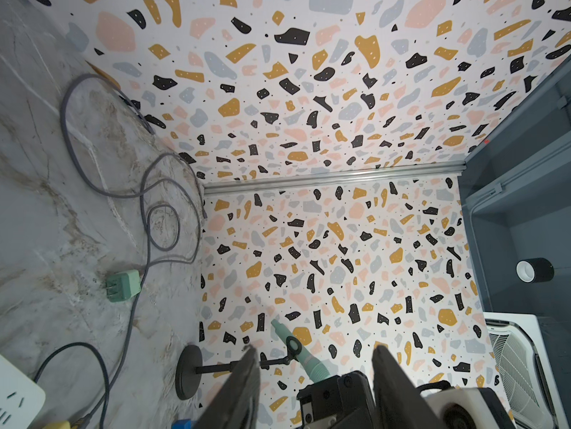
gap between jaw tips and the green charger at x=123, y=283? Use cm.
43.5 cm

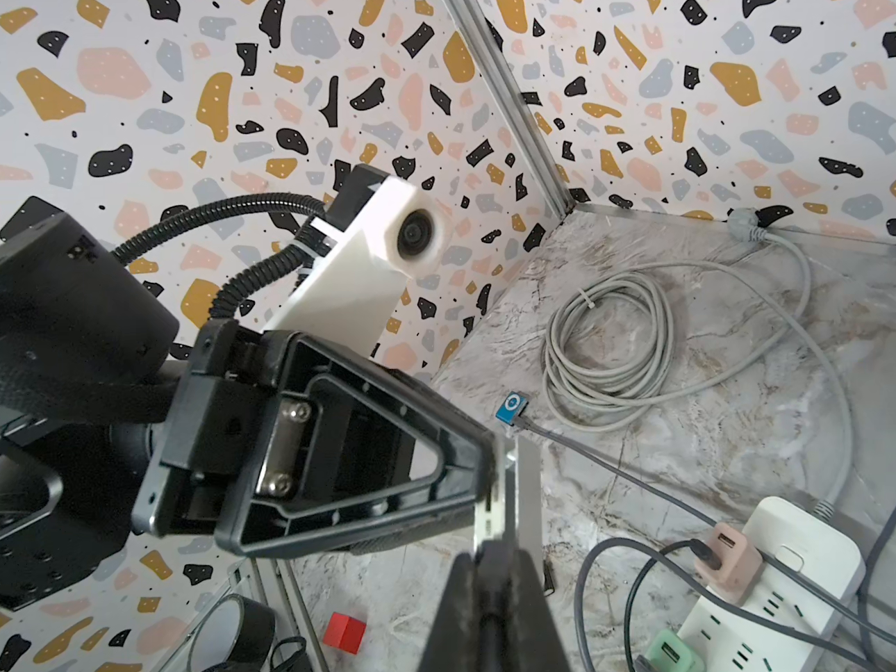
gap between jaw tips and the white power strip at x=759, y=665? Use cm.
35.1 cm

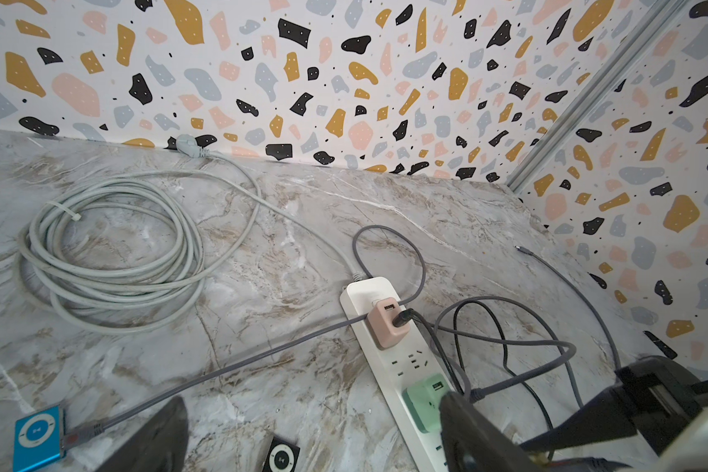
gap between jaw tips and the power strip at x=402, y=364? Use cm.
26.2 cm

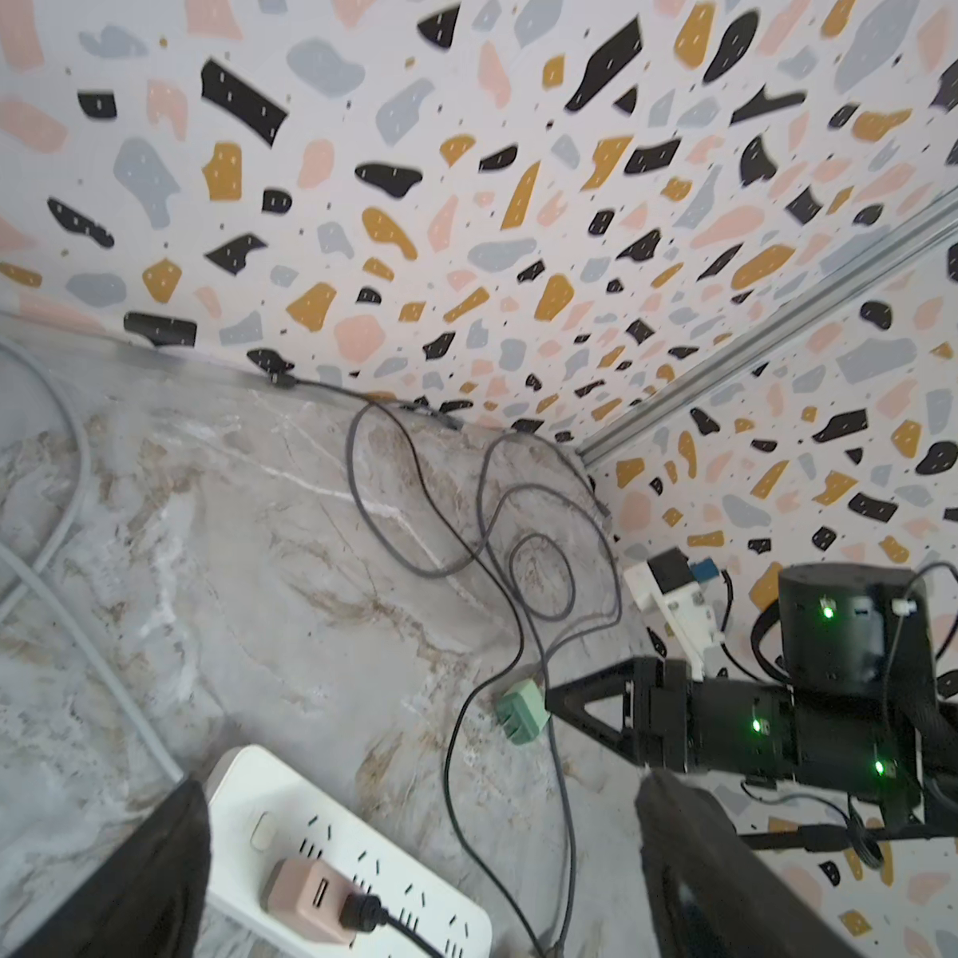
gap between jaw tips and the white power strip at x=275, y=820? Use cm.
28.2 cm

